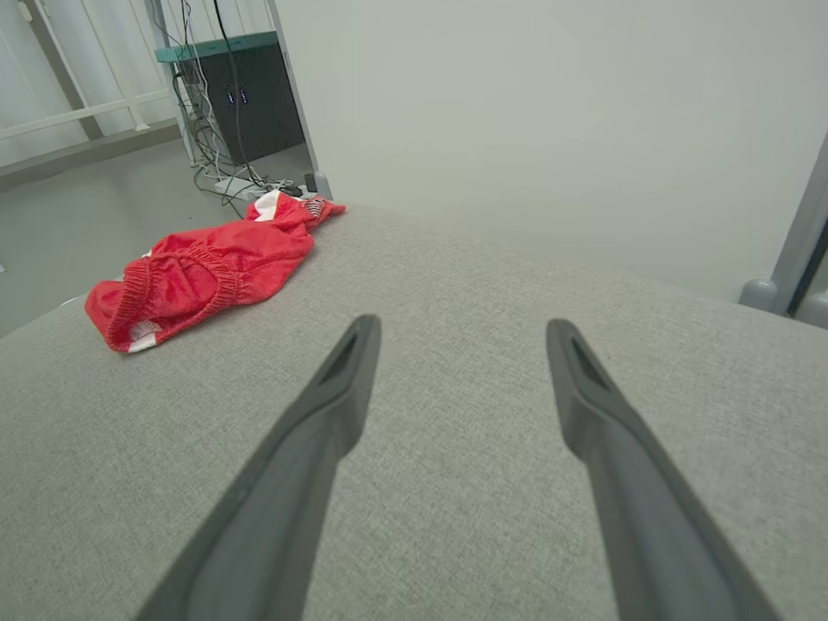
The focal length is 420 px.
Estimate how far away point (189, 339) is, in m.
0.334
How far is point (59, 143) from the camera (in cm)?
219.2
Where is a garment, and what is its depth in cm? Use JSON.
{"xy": [215, 268], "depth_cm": 35.1}
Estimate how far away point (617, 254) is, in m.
0.672
